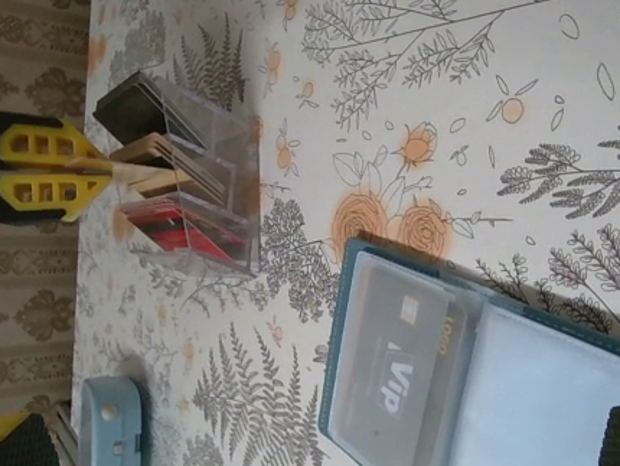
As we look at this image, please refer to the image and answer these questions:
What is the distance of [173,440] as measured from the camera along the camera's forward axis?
0.455m

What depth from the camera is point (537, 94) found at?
0.199m

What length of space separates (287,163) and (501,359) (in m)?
0.172

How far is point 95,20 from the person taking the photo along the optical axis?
636mm

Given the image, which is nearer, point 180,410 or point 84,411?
point 180,410

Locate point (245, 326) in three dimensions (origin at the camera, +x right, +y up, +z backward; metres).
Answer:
(-0.041, -0.060, -0.363)

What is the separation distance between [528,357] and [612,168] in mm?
68

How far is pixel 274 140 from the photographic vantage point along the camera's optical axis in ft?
1.105

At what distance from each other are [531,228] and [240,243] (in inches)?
7.56

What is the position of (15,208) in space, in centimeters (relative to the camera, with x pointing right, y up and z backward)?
(-15.8, 1.3, -30.4)

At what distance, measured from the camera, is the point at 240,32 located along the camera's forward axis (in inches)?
14.63

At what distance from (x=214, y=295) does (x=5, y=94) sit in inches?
18.02

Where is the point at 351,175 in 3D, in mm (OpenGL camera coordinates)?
(21, 29, -281)

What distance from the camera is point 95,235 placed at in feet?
2.060

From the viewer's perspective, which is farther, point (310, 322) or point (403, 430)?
point (310, 322)

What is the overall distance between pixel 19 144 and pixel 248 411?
0.682 ft

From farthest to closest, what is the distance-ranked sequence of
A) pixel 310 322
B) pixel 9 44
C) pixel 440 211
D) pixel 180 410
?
pixel 9 44 → pixel 180 410 → pixel 310 322 → pixel 440 211

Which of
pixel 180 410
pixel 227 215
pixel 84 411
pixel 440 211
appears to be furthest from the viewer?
pixel 84 411

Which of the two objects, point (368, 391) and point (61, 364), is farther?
point (61, 364)

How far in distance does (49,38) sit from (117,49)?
18.3cm

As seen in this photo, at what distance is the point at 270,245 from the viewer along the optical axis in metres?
0.341

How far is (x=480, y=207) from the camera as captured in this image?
219mm

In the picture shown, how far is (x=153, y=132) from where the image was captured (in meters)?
0.346
